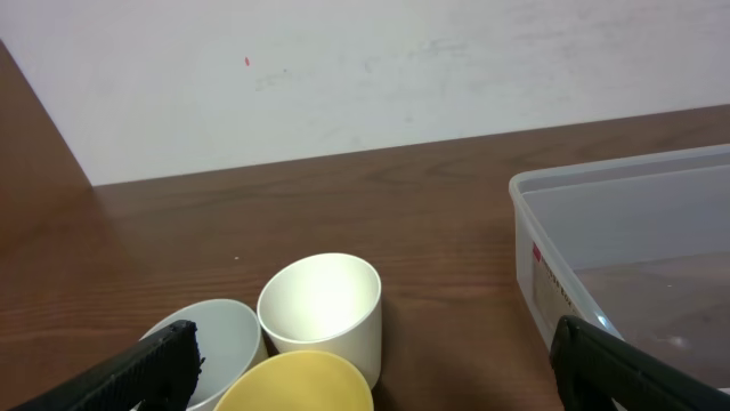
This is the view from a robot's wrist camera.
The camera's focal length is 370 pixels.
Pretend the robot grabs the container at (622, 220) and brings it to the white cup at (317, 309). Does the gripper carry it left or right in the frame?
Left
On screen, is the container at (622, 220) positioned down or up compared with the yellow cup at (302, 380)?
Up
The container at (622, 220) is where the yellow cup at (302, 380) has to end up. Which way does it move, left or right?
Right
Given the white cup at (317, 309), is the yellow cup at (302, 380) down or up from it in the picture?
Down
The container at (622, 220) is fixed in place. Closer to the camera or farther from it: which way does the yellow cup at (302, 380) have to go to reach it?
Farther
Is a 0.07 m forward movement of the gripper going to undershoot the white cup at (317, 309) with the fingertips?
Yes
